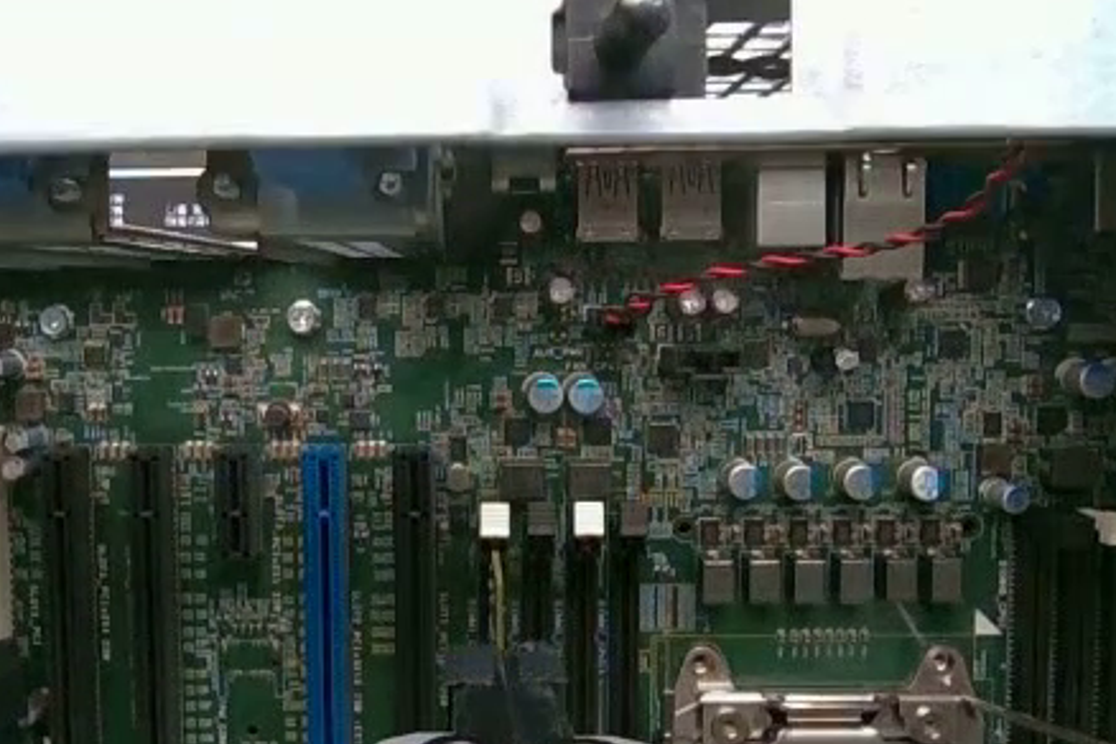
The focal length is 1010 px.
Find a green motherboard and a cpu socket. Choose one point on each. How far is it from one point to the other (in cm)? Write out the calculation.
Green motherboard: pixel (386, 401), depth ≈ 23.4 cm
Cpu socket: pixel (816, 717), depth ≈ 23.1 cm
Gap in the image plane ≈ 12.4 cm
Depth gap = 23.4 − 23.1 = 0.3 cm
Distance = √(gap in the image plane² + depth gap²) = √(12.4² + 0.3²) = 12.4 cm
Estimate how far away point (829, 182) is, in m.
0.207
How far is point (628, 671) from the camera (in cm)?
23.3
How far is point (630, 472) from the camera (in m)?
0.234
